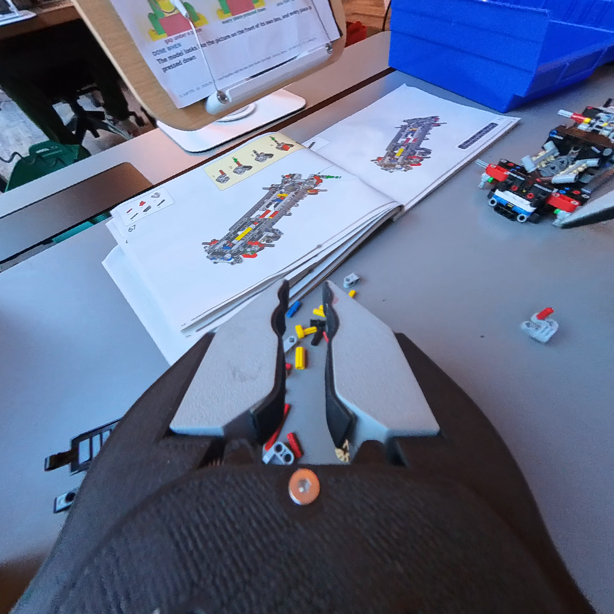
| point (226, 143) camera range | 39.5 centimetres |
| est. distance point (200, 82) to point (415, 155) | 26.9 centimetres |
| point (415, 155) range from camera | 32.9 centimetres |
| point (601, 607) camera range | 12.4 centimetres |
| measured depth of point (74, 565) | 4.3 centimetres |
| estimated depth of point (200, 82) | 29.1 centimetres |
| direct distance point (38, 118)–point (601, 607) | 217.4 centimetres |
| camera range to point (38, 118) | 128.6 centimetres |
